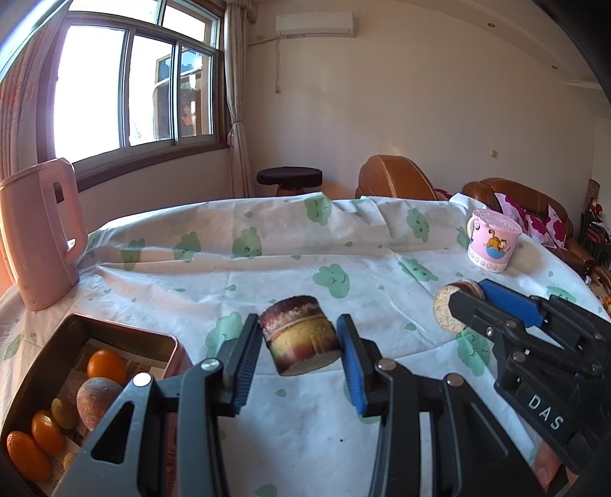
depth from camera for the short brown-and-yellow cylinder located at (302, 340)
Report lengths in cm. About 9.3 centimetres.
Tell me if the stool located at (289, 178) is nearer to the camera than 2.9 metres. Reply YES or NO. YES
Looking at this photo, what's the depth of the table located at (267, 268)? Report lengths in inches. 11.9 inches from the camera.
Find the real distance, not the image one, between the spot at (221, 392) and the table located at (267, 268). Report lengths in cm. Roughly 23.8 centimetres.
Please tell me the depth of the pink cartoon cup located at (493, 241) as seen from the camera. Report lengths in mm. The depth is 276 millimetres.
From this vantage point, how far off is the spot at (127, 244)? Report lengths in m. About 0.302 metres.
